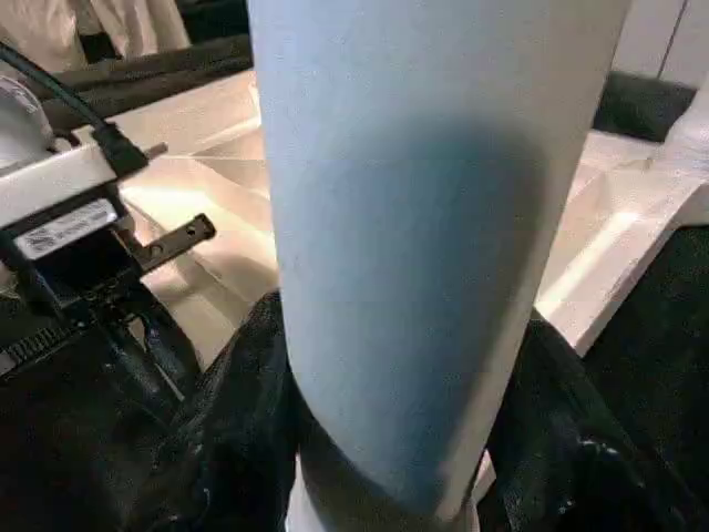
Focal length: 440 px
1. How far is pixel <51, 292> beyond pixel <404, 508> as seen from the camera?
13.0 cm
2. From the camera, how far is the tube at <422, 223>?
5.2 cm
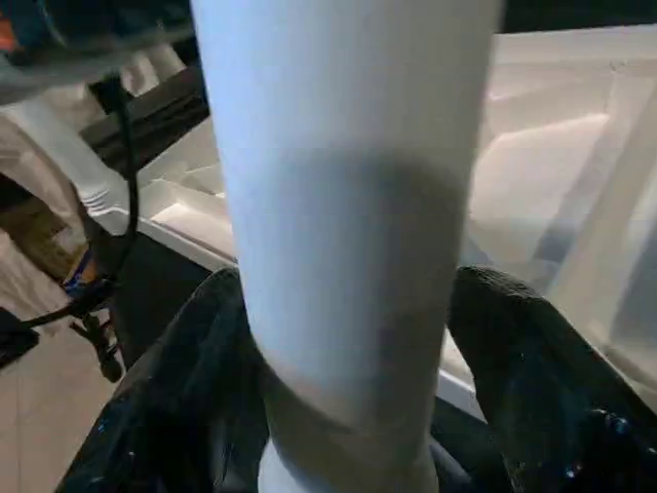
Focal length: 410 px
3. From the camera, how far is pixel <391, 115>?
5.3 cm
